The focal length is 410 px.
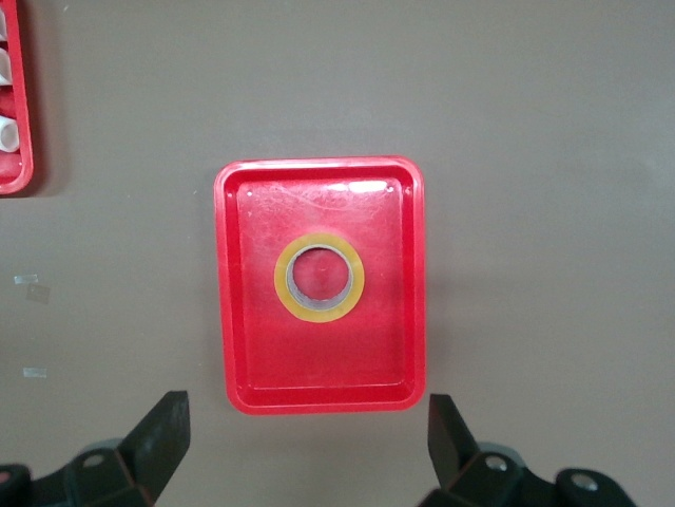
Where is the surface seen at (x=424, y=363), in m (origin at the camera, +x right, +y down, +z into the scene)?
(0.113, 0.145, 0.545)

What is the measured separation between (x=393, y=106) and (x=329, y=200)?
0.488 ft

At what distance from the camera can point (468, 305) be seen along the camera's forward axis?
560mm

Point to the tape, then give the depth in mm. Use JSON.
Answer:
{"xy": [287, 283], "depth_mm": 504}

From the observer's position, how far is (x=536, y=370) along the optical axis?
56.9 cm

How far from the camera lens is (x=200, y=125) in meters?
0.534

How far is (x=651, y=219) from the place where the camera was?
549 millimetres

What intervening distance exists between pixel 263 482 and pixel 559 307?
0.486 metres

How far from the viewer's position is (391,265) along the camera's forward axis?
552 mm

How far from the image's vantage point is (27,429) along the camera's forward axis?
573 mm

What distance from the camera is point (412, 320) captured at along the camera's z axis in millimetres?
541

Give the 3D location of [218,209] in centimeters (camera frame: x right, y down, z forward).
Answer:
(-15.3, -5.7, 51.4)

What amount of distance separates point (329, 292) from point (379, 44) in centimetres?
33.0

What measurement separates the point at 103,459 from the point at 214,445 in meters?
0.529

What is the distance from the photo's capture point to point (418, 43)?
526mm

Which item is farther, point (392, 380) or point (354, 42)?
point (392, 380)

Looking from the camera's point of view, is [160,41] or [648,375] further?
[648,375]
